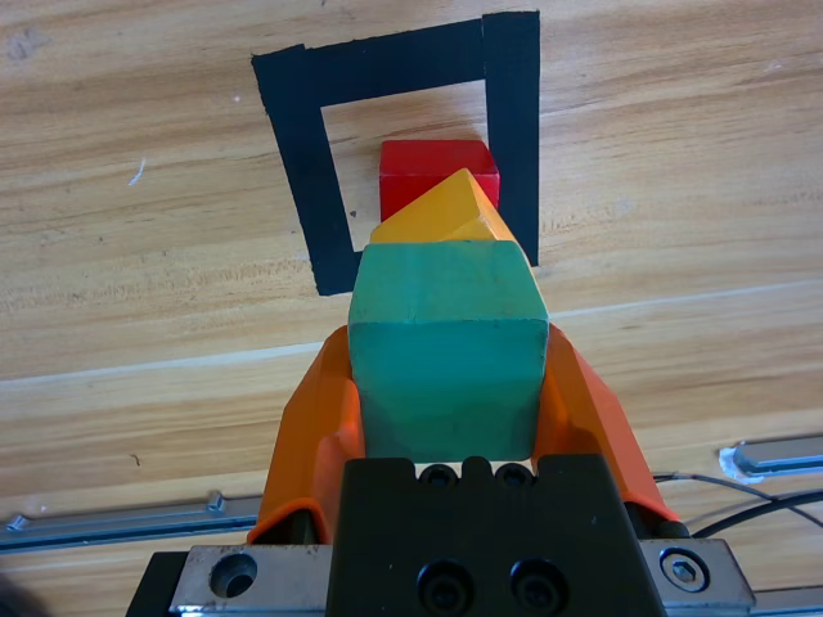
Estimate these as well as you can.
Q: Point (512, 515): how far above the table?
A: Approx. 0.159 metres
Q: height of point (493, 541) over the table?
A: Approx. 0.163 metres
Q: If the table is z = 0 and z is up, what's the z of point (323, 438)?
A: Approx. 0.134 metres
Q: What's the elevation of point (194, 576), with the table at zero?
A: Approx. 0.162 metres
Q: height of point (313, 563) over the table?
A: Approx. 0.161 metres
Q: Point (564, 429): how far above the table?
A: Approx. 0.130 metres
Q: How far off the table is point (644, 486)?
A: Approx. 0.147 metres
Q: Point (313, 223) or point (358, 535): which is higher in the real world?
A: Point (358, 535)
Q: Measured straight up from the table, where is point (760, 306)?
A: Approx. 0.000 metres
